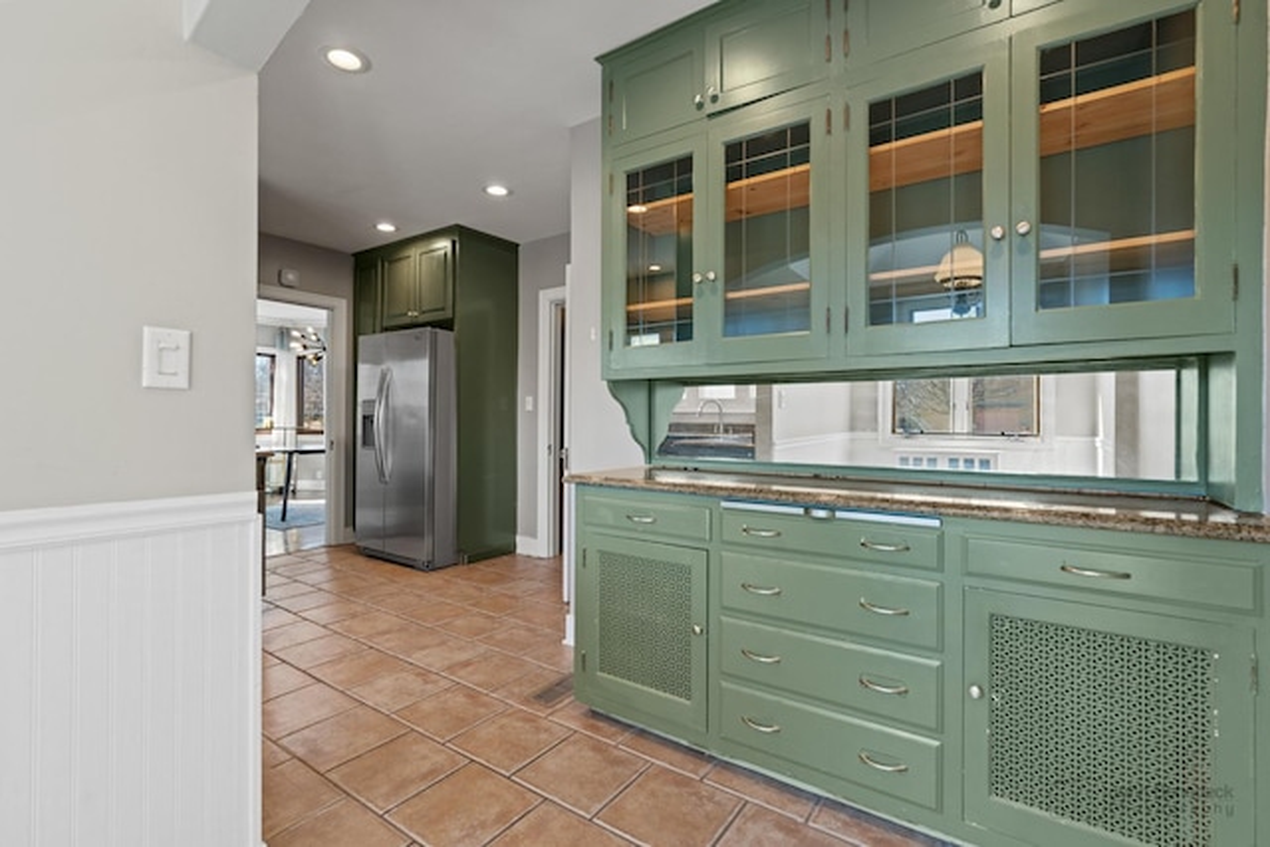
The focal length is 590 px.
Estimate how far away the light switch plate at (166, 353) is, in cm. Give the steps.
Edge pixels: (166, 327), (166, 389)
Real span: about 13.3 cm
Apparent span = 389 - 327 = 62 px
Distance = focal length * real span / apparent span = 590 * 13.3 / 62 = 126.6 cm
